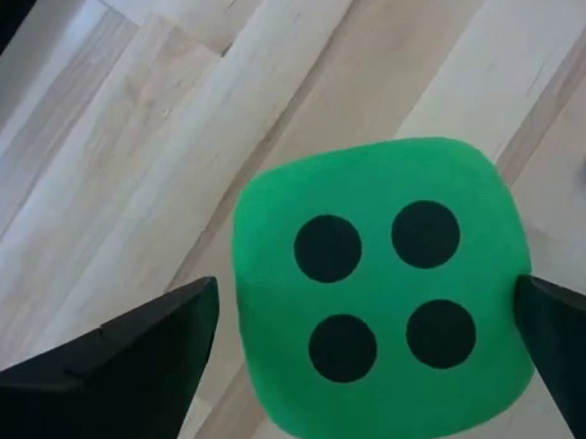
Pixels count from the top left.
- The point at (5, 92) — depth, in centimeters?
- About 21.1 cm.
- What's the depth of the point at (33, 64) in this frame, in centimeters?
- The depth is 20.8 cm.
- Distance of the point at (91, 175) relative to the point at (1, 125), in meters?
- My estimate is 0.053 m.
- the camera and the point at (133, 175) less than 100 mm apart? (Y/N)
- N.
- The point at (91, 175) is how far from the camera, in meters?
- I'd say 0.202 m.
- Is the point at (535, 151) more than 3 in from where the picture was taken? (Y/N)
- Y.
